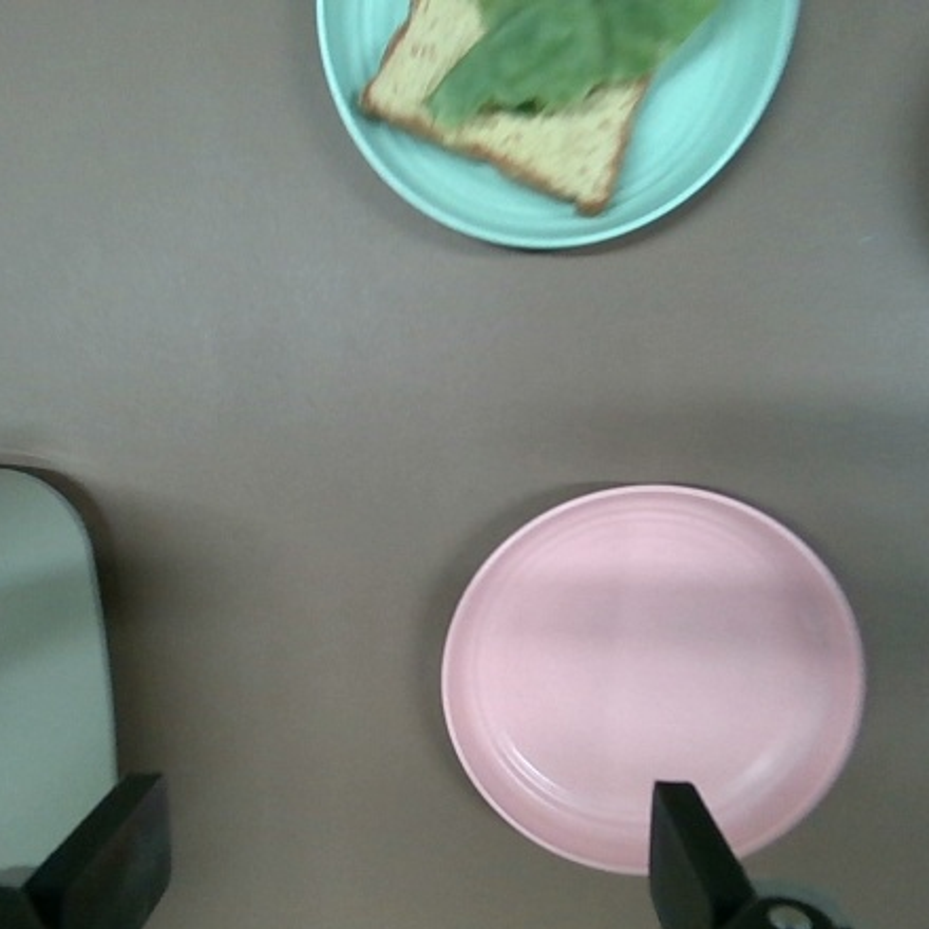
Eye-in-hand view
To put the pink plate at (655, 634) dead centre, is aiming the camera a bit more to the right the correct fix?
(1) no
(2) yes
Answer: 2
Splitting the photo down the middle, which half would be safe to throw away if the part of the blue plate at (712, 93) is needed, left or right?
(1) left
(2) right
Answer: 1
